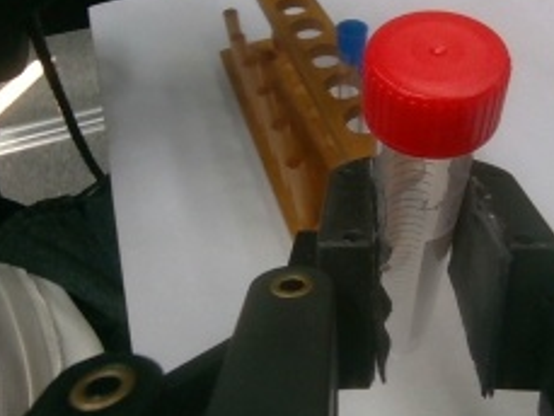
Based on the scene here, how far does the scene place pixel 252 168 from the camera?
0.376 metres

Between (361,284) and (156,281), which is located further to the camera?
(156,281)

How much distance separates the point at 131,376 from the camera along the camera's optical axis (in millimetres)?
61

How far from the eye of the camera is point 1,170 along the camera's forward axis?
4.581 ft

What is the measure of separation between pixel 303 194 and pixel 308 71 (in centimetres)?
7.1

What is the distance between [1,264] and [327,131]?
0.261 m

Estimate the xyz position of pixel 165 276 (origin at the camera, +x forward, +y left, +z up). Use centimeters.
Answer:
(33.1, 6.4, -4.0)

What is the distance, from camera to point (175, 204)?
36.6 cm

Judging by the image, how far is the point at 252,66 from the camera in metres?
0.331

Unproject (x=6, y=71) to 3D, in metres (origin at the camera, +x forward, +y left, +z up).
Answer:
(0.447, 0.211, 0.109)

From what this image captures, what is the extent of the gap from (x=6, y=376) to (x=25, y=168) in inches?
47.13

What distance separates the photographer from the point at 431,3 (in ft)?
1.557

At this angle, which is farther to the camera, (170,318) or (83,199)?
(83,199)

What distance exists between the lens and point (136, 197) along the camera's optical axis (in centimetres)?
37.5

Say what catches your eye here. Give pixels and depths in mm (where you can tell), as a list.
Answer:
- wooden tube rack (296, 78)
- blue-capped tube (351, 37): 255 mm

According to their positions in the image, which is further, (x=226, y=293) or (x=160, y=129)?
(x=160, y=129)

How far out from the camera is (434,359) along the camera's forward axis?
0.893 feet

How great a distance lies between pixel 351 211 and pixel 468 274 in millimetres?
23
